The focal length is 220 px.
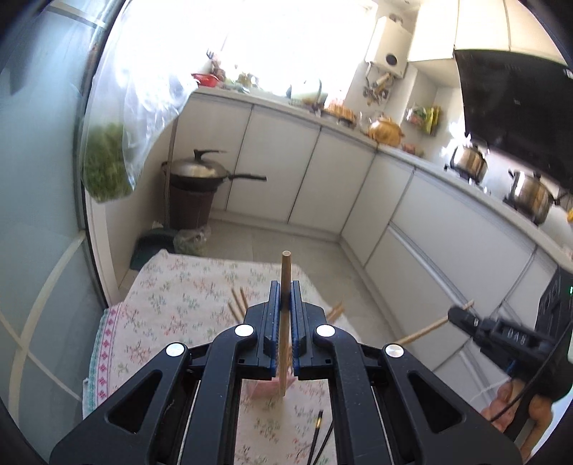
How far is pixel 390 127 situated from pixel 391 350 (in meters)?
1.428

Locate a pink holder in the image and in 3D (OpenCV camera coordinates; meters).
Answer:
(267, 390), at (-0.034, 0.277, 0.317)

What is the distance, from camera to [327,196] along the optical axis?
4.571 ft

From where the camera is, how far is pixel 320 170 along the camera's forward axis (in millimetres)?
1288

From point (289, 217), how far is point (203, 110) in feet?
2.785

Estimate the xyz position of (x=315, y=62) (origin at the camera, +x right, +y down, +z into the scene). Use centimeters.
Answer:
(23.7, -140.4, 140.2)

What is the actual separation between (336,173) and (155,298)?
3.917 ft

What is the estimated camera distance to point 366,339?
87.0 cm

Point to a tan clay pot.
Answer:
[385,132]

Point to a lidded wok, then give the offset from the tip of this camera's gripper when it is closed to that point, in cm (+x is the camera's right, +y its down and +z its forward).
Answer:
(201, 172), offset (-37.6, -30.6, 76.7)

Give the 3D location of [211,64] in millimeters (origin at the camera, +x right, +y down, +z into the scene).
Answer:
(-563, -1276, 1235)

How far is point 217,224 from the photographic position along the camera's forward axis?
4.351 feet

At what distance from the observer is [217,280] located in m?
0.560

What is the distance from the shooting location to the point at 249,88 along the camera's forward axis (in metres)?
1.422

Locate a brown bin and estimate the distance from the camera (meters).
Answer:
(190,207), 0.981 meters

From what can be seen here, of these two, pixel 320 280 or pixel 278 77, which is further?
pixel 278 77

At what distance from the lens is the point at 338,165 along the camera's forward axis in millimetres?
1287

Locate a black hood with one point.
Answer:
[516, 114]

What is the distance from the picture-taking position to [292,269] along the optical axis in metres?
0.711

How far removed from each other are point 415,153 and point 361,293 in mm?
1151

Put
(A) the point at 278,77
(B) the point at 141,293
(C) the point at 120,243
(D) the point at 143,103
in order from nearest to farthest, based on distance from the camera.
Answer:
(D) the point at 143,103 → (B) the point at 141,293 → (C) the point at 120,243 → (A) the point at 278,77

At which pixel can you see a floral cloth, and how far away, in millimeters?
(172, 286), 488 millimeters

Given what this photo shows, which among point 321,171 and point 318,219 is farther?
point 318,219
